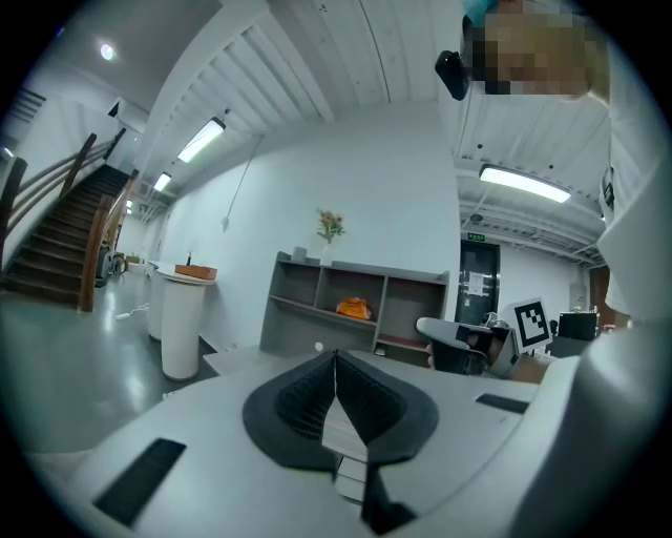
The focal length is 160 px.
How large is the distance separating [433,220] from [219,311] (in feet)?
5.963

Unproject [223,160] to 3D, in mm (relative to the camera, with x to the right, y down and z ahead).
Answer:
(-1891, -1819, 1982)

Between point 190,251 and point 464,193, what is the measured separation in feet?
13.092

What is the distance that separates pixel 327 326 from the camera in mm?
851

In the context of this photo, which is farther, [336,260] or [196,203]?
[196,203]

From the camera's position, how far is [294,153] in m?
1.269

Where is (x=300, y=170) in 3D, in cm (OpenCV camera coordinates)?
(-30.2, -82.7, 118.1)

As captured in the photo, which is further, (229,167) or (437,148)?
(229,167)

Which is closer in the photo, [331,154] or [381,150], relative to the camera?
[381,150]

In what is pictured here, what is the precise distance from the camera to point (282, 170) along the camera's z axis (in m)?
1.272

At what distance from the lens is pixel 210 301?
53.53 inches

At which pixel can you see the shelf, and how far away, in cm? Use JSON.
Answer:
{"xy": [306, 331], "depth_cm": 89.1}

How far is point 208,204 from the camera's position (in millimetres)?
1797

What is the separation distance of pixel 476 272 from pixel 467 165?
90.25 inches

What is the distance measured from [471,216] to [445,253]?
2239 millimetres

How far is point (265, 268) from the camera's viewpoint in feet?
3.668

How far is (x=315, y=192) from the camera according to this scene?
1070 mm

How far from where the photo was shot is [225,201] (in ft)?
5.216
